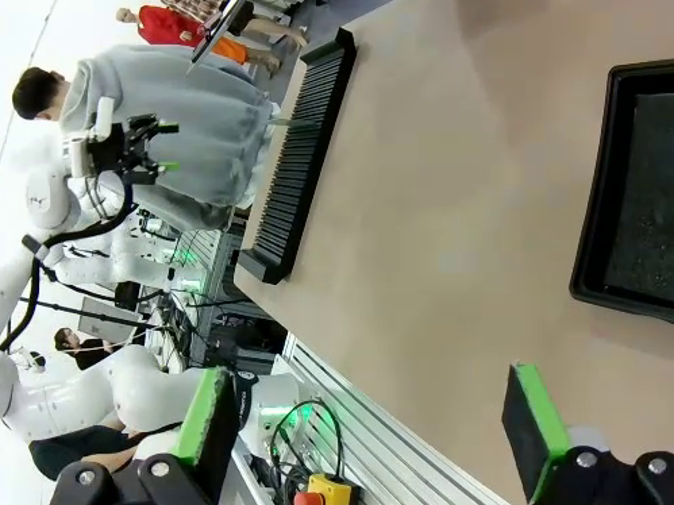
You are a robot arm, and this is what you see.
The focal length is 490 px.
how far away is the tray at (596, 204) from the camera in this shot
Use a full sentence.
Measured from the camera, the tray at (596, 204) is 32.7 centimeters away.

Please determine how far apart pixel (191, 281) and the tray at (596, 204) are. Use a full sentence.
distance from pixel (191, 281) to the tray at (596, 204) is roughly 193.5 centimeters

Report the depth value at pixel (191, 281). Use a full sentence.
Pixel (191, 281) appears at a camera distance of 206.6 centimeters.

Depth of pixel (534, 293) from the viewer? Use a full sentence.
Looking through the camera, pixel (534, 293) is about 39.4 centimeters away.

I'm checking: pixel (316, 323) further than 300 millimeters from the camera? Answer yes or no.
Yes

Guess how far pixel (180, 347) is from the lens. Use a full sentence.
The camera is separated from pixel (180, 347) by 209.4 centimeters.

